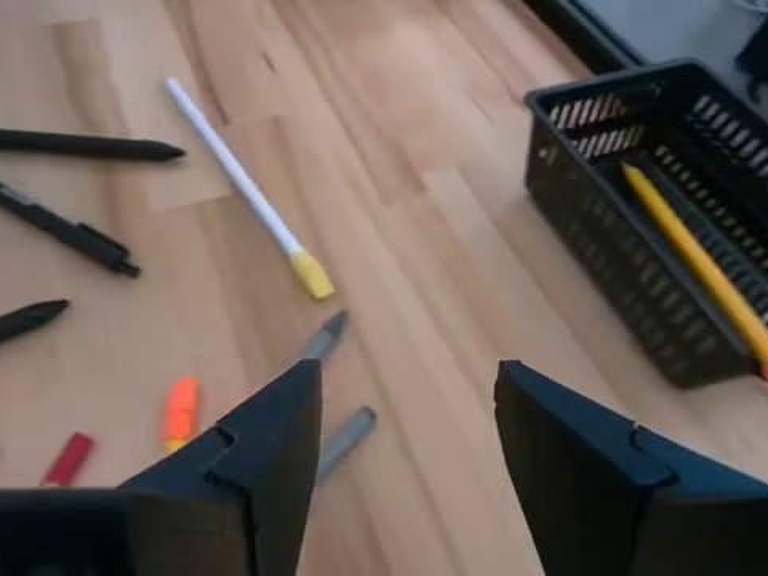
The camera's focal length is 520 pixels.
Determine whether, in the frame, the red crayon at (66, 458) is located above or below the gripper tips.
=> The red crayon at (66, 458) appears below the gripper tips in the frame.
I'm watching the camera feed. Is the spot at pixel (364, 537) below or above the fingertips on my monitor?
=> The spot at pixel (364, 537) appears below the fingertips in the photo.
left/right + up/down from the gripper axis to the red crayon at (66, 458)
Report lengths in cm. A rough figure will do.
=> Move the gripper 12 centimetres left and 7 centimetres down.
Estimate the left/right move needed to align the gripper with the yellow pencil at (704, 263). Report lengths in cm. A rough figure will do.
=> For the yellow pencil at (704, 263): 13 centimetres right.
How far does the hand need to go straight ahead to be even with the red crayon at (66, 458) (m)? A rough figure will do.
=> Roughly 0.06 metres.
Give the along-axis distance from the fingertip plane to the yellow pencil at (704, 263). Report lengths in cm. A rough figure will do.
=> About 11 centimetres.
